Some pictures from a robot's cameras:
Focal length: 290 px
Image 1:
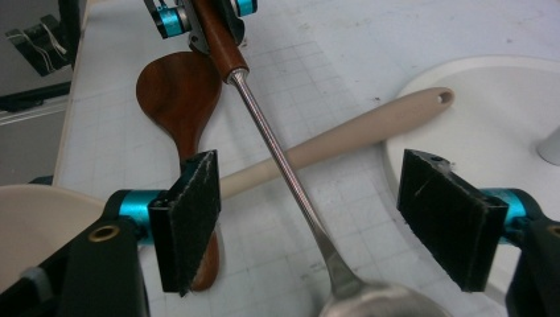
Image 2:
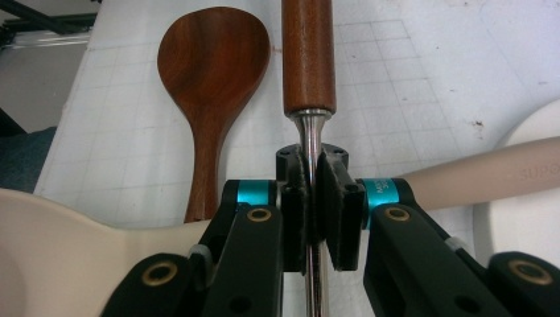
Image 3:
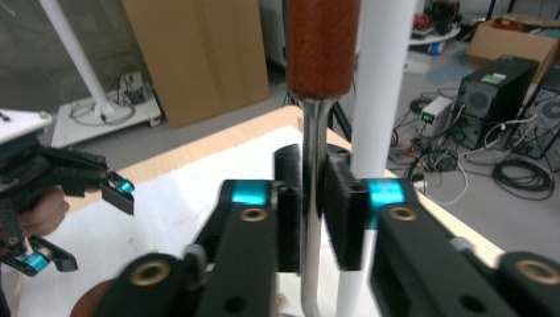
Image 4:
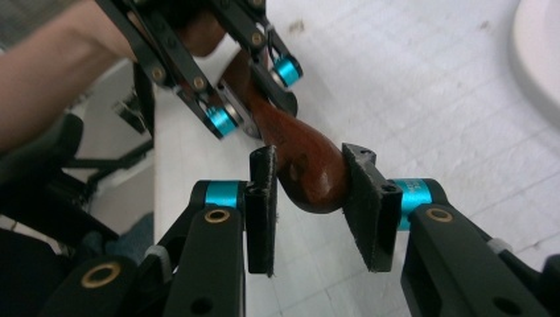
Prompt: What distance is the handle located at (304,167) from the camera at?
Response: About 92 mm.

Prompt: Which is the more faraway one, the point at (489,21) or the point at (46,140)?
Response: The point at (46,140).

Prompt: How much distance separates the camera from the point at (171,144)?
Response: About 257 mm.

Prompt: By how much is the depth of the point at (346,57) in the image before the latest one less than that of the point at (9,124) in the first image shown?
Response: 1102 mm.

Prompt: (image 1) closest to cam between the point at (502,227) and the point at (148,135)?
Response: The point at (502,227).

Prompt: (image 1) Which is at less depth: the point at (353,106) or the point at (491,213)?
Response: The point at (491,213).

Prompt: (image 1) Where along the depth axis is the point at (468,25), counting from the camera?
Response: About 290 mm.

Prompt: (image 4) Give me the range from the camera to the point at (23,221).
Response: About 368 mm.

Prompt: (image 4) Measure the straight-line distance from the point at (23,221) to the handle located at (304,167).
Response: About 444 mm.

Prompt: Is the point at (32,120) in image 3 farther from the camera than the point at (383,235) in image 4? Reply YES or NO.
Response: YES.

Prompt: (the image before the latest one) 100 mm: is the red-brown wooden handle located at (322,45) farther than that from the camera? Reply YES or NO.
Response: NO.

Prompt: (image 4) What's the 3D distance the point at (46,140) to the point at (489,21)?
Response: About 431 mm.

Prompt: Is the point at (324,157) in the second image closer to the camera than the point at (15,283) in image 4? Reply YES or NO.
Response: YES.

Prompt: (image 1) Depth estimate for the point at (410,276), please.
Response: About 158 mm.

